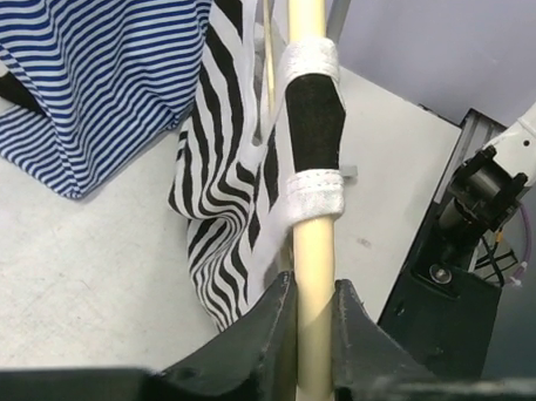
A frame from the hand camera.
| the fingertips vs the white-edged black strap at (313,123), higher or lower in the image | lower |
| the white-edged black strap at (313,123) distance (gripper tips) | 5 cm |
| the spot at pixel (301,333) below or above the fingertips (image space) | below |
